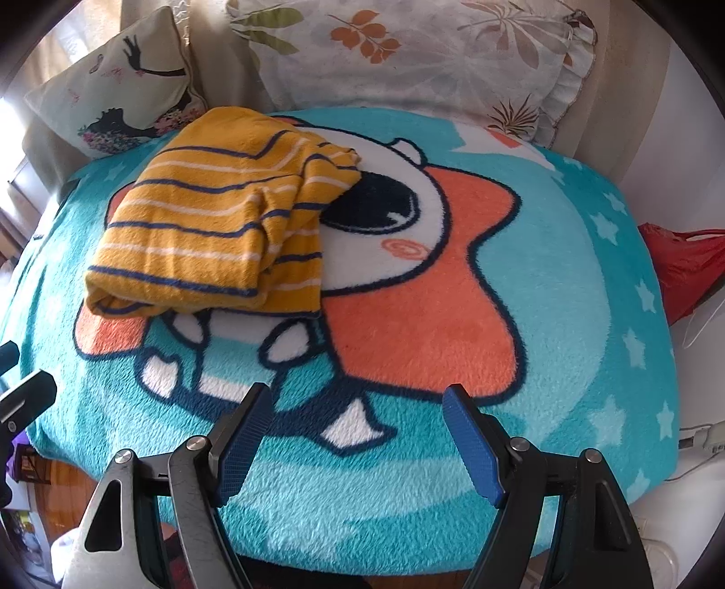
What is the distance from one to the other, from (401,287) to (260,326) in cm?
10.8

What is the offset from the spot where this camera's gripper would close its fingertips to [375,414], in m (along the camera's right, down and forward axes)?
(0.010, 0.029, 0.041)

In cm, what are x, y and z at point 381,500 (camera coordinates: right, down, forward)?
(1.5, 11.8, 14.5)

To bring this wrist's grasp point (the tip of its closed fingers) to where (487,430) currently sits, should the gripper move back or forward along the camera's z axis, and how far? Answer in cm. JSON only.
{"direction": "back", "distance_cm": 5.0}

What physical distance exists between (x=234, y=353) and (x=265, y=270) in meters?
0.07

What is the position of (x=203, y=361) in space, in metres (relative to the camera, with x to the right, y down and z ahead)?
(-0.114, 0.036, 0.181)

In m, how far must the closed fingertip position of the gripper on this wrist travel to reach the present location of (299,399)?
0.06

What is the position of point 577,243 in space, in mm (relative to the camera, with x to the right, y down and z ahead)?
(242, -75, 231)

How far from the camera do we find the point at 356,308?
20.1 centimetres

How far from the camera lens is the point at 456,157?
0.28m

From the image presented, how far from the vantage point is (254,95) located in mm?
336

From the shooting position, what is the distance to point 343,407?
0.564ft

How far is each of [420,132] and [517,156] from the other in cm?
13.4

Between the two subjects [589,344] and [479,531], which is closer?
[479,531]

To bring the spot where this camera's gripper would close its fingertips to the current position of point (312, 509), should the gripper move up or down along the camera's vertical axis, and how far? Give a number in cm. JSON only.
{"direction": "down", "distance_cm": 8.8}

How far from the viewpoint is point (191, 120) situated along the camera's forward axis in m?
0.34

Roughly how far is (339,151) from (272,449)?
0.25 m

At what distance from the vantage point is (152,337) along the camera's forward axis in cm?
18.8

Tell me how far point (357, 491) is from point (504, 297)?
0.18 meters

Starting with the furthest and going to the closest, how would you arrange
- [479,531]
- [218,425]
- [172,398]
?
1. [172,398]
2. [479,531]
3. [218,425]

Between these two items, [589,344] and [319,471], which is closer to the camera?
[319,471]

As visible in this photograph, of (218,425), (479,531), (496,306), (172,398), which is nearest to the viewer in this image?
(218,425)

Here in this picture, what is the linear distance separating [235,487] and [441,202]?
0.27 m

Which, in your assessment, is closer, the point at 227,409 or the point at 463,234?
the point at 227,409

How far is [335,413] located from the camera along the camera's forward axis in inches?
6.70

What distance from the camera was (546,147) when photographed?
0.32 meters

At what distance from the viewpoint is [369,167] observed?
0.876 feet
